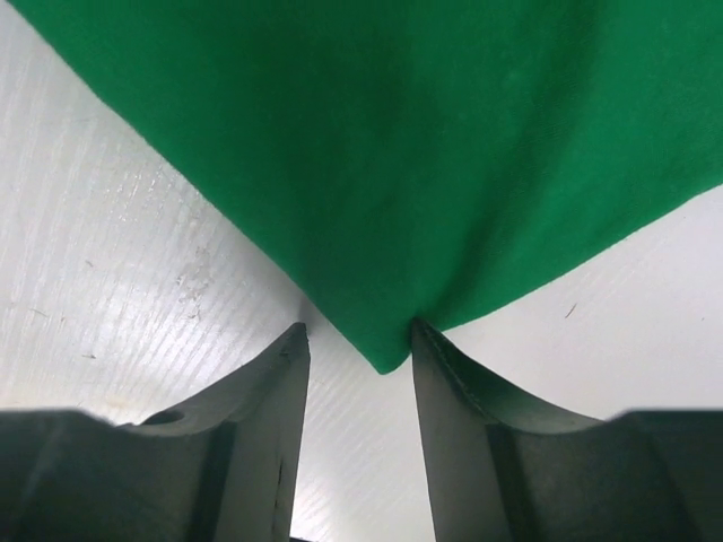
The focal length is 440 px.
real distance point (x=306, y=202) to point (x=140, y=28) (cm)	5.9
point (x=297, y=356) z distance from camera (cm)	12.8
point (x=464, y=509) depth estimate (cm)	7.6
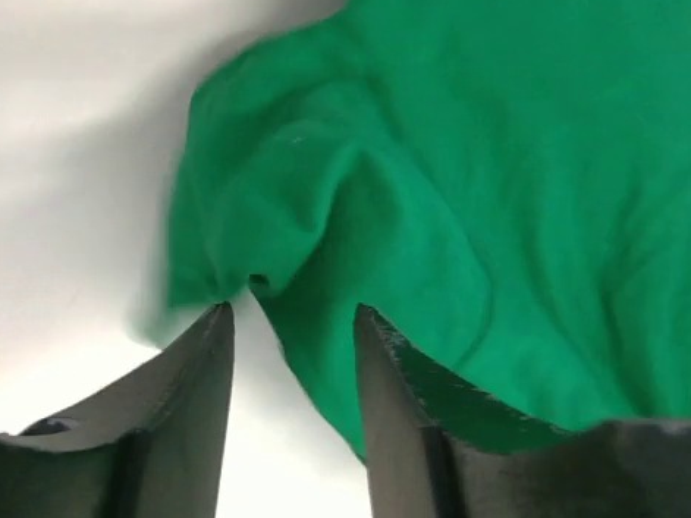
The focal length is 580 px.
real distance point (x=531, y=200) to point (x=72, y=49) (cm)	24.8
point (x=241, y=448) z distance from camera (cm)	32.7
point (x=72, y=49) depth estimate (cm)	25.3
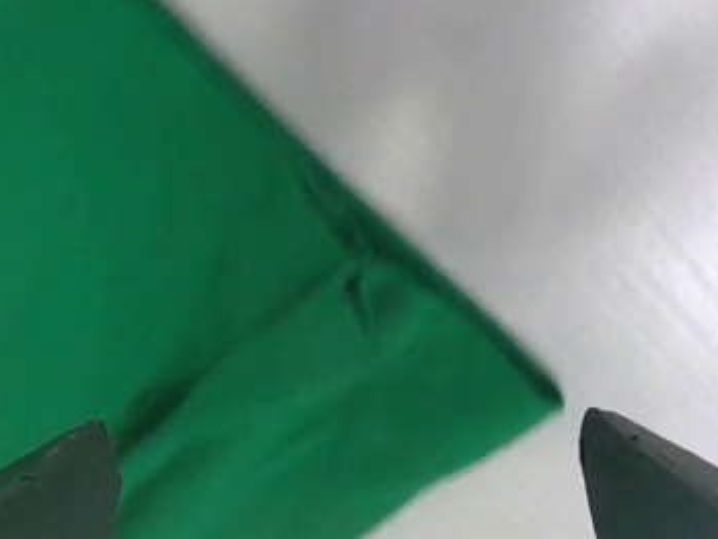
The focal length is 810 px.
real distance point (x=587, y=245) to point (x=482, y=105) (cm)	5.2
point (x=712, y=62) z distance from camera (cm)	21.9
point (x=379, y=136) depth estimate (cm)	23.5
